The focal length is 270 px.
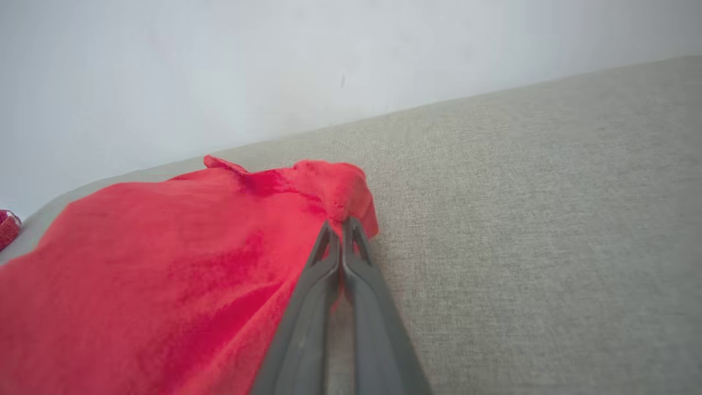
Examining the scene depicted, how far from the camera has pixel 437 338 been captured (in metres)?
0.118

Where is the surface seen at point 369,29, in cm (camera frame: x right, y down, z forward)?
(2.4, -27.3, 38.0)

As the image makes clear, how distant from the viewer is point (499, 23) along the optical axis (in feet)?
1.163

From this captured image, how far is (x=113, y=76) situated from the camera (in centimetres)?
46.5

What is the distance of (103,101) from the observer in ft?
1.649

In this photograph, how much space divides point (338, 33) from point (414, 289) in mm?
401

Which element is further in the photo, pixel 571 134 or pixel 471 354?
pixel 571 134

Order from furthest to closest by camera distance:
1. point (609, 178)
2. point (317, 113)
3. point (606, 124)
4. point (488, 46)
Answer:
point (317, 113)
point (488, 46)
point (606, 124)
point (609, 178)

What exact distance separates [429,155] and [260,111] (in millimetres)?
387

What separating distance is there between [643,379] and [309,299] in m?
0.123

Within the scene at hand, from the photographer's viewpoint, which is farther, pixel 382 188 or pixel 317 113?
pixel 317 113

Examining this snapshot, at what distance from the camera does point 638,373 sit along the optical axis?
0.090 meters

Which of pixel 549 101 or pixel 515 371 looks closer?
pixel 515 371

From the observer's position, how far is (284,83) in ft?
1.466

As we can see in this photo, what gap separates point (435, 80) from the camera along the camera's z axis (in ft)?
1.370

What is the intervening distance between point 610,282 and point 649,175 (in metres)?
0.083

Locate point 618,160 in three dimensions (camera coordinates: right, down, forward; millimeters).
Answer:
(163, -36, 157)

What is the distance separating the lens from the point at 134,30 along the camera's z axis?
1.339 ft

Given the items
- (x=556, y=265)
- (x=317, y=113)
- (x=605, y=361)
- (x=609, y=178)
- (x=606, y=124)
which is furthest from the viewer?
(x=317, y=113)

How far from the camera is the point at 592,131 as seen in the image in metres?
0.182

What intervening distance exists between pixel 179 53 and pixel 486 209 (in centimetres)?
52.8

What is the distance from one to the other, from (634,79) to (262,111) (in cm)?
49.6

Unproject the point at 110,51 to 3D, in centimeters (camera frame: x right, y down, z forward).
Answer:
(-41.5, -28.8, 43.3)
